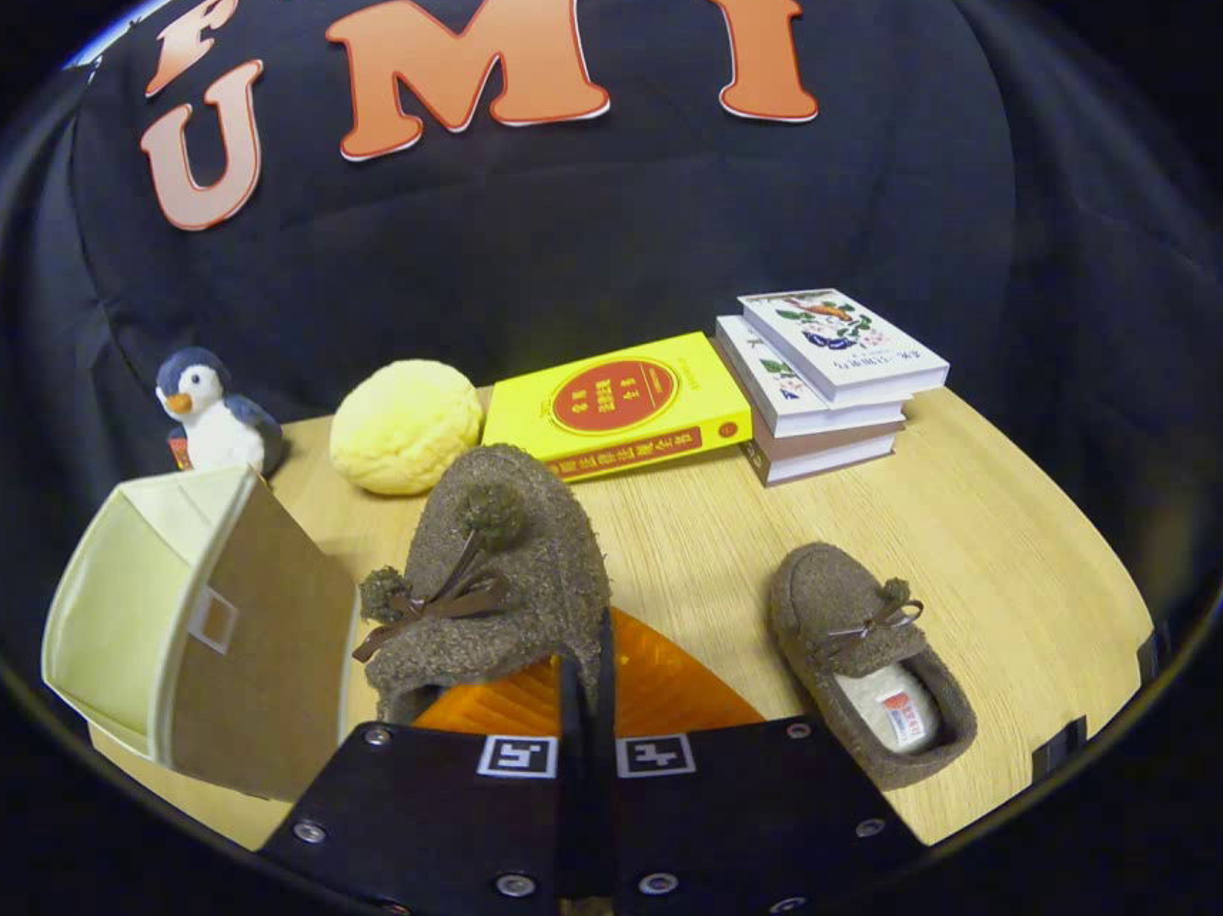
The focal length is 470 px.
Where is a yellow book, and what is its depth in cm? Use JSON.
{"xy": [642, 404], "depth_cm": 45.2}
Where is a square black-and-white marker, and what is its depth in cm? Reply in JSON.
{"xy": [515, 756], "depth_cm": 5.9}
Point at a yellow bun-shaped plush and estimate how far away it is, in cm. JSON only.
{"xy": [408, 418], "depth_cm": 42.0}
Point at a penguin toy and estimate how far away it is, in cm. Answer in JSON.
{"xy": [230, 433], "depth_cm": 44.8}
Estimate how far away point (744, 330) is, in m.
0.561
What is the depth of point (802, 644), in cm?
22.4
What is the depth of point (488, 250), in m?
0.594
